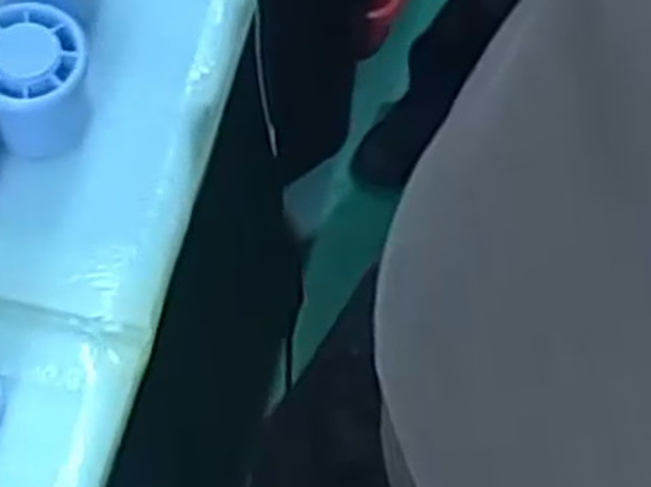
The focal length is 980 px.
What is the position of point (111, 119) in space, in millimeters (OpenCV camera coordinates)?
(-109, -64, 495)

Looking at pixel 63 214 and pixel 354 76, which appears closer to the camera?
pixel 63 214

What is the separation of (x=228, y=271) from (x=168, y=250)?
2.571ft

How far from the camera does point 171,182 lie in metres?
0.491

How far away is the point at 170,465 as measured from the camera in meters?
1.134

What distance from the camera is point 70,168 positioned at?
48.3cm

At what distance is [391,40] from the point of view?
1.421 meters

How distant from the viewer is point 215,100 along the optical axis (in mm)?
510

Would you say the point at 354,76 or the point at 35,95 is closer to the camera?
the point at 35,95

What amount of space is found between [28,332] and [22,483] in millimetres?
72

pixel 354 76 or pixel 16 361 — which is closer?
pixel 16 361

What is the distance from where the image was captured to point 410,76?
4.581ft

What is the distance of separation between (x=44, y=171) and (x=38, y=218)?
0.085 feet

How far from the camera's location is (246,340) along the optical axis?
122.7cm

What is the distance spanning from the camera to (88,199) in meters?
0.479

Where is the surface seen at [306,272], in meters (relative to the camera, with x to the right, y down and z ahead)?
(-0.026, 0.039, 1.296)

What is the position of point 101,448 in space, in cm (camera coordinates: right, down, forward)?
(-10.2, 9.4, 43.4)

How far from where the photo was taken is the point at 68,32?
451 millimetres

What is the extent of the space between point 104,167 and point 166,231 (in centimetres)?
4.8
